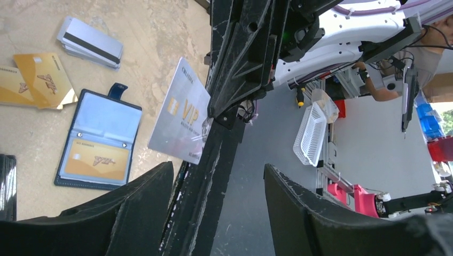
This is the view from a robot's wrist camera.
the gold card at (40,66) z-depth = 344 millimeters
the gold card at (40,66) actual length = 85 millimeters
